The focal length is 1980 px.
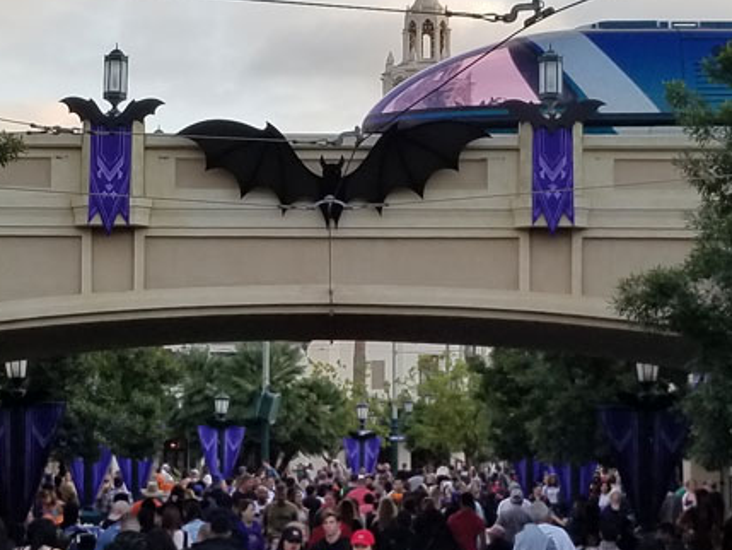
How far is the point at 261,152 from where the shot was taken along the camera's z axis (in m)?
25.9

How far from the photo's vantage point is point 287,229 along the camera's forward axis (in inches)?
1029

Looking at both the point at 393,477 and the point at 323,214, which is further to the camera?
the point at 393,477

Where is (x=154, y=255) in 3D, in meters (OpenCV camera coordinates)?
(-2.79, -0.26, 26.01)

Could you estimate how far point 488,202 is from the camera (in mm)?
26207

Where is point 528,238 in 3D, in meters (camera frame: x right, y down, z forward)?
(2.13, -0.48, 26.11)

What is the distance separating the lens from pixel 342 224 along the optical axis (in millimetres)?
26281

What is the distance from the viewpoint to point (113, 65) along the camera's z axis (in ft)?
83.4

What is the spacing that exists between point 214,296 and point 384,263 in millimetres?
2318

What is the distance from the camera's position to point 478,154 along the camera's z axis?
26.3m

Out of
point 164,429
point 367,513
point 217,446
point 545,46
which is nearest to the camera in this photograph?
point 367,513

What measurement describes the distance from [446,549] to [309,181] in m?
7.16

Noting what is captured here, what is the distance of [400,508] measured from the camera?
25.6m

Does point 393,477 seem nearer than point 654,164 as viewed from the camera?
No

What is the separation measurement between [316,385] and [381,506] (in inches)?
2068

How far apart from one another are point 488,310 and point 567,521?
996 cm

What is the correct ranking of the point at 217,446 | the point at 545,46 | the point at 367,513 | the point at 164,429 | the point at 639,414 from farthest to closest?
1. the point at 164,429
2. the point at 217,446
3. the point at 545,46
4. the point at 639,414
5. the point at 367,513

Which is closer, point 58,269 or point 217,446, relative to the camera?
point 58,269

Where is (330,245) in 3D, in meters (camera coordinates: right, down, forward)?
(-0.48, -0.40, 26.29)

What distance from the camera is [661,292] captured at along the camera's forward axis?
2185cm

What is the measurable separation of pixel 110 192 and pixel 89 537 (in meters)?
4.72

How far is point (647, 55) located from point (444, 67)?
386 centimetres

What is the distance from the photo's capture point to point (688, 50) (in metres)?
36.8
